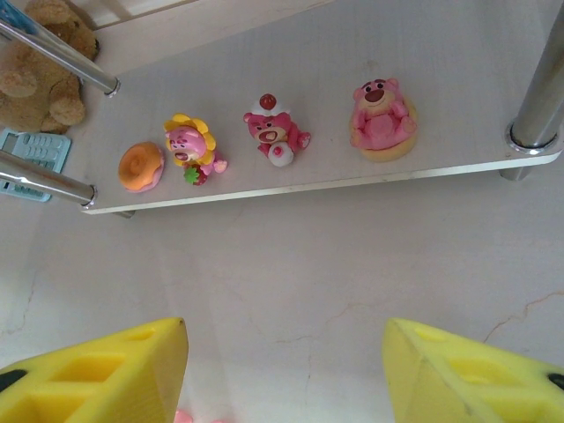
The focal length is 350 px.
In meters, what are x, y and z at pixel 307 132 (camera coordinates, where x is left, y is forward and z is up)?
(-0.025, 0.320, 0.073)

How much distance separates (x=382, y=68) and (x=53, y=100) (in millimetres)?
537

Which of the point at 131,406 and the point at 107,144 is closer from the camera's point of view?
the point at 131,406

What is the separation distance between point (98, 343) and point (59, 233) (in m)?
0.558

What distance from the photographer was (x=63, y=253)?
0.524 m

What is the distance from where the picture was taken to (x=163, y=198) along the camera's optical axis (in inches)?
14.79

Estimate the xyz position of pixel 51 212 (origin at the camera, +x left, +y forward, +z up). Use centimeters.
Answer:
(37.6, 56.4, -0.2)

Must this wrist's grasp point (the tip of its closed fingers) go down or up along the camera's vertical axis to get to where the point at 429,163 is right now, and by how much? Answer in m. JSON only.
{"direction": "up", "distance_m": 0.071}

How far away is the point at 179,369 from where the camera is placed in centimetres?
8.9

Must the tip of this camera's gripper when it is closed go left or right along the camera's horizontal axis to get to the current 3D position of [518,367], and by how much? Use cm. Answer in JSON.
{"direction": "right", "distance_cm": 4.4}

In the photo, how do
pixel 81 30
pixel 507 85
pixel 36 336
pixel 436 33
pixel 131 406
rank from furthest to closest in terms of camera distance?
pixel 81 30 > pixel 36 336 > pixel 436 33 > pixel 507 85 > pixel 131 406

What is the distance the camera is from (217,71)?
396 millimetres

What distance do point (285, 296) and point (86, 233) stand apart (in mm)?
339

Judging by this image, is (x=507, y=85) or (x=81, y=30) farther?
(x=81, y=30)

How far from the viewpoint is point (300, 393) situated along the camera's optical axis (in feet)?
1.056

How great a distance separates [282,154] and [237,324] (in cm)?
19.0

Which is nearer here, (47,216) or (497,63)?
(497,63)

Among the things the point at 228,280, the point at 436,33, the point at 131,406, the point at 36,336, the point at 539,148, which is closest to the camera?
the point at 131,406

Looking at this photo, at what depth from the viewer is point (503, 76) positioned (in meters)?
0.261

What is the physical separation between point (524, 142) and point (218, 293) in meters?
0.316

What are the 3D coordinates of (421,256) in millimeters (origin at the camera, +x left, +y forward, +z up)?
(-127, 311, -41)

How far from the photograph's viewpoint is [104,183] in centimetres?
42.6

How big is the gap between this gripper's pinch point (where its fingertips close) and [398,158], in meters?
0.218

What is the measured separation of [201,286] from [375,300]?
19.8 cm

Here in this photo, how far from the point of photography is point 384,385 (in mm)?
295

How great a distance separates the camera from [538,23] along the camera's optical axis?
10.31 inches

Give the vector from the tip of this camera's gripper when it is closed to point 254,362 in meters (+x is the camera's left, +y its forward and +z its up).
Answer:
(0.028, 0.255, -0.119)
